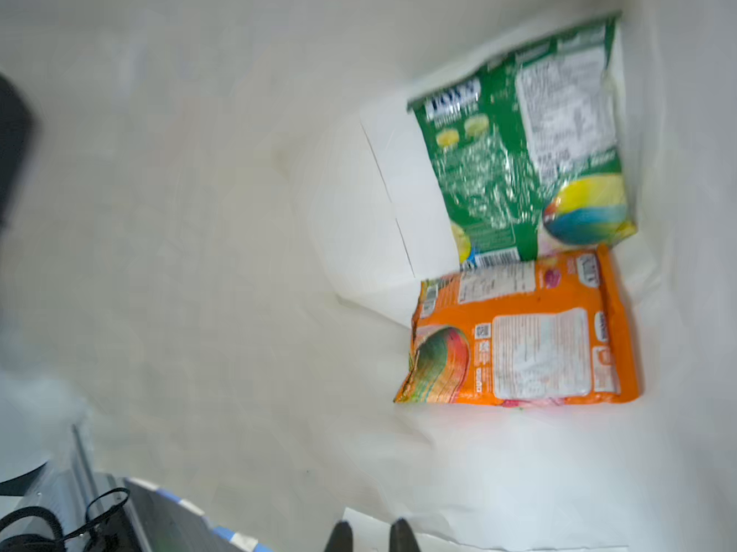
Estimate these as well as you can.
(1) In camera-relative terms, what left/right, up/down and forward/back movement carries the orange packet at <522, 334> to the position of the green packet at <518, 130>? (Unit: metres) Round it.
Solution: 0.00 m left; 0.14 m up; 0.00 m forward
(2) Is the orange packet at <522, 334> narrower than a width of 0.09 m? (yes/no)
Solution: no
